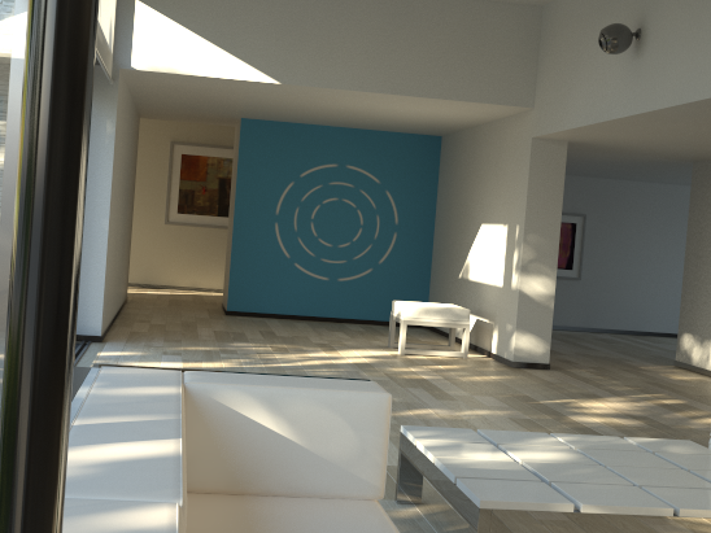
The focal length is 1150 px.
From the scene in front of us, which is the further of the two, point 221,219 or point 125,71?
point 221,219

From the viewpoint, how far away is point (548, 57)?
941 cm

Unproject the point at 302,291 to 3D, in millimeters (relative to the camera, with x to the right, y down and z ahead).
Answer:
(-590, 277, 12914)

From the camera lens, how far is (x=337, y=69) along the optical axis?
9.42 m

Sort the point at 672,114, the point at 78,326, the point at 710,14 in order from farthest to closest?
the point at 78,326 → the point at 672,114 → the point at 710,14

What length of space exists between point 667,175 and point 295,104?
4.72 metres

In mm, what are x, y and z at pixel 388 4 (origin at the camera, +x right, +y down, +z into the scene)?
(271, -2152, 9457)

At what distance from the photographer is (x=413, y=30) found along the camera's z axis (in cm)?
949

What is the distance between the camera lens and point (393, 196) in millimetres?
13024

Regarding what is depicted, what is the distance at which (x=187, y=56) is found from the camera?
9228 millimetres

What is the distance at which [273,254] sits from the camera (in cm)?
1284

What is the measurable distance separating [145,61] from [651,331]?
321 inches

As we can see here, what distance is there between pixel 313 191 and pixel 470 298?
253 centimetres

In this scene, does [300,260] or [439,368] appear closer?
[439,368]

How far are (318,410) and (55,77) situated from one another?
2.56m

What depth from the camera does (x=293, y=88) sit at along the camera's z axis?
9.62 meters

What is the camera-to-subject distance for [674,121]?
7692 millimetres

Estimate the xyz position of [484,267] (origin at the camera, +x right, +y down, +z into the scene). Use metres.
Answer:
(1.22, 0.01, 10.87)

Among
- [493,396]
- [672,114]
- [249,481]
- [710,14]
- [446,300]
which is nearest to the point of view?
[249,481]

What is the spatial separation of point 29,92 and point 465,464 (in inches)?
140

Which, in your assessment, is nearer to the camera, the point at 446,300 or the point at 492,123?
the point at 492,123

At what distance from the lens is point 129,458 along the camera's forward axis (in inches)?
76.2

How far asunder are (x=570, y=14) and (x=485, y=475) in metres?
5.97
